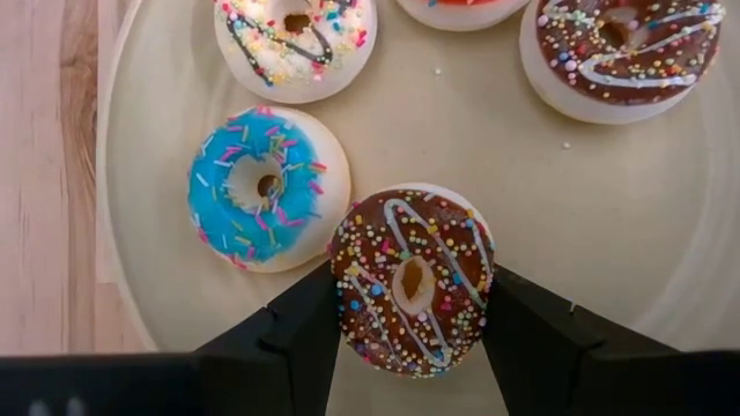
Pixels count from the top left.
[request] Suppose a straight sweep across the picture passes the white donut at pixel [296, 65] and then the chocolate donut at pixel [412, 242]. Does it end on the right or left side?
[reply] Right
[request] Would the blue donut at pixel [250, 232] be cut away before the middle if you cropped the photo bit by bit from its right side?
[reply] No
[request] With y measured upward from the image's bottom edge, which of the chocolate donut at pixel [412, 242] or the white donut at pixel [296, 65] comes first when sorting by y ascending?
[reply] The chocolate donut
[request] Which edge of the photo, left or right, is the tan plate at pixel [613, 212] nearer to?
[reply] Right
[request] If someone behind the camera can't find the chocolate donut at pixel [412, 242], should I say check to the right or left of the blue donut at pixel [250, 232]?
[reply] Right
